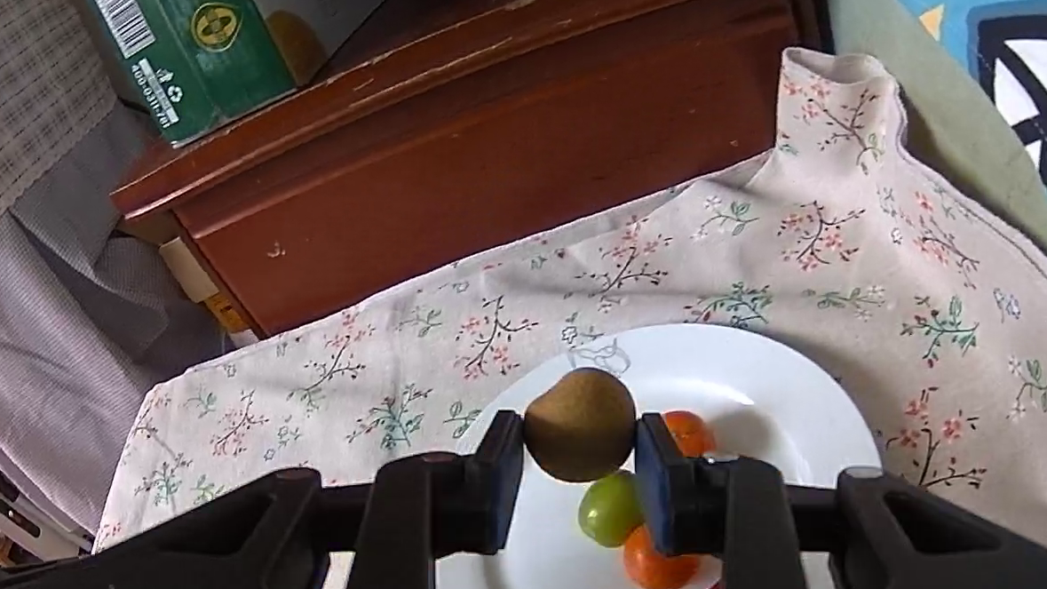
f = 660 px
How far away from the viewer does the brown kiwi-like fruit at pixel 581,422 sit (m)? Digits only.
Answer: 0.14
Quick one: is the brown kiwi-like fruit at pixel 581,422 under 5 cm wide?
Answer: Yep.
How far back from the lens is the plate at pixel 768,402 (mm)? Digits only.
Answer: 285
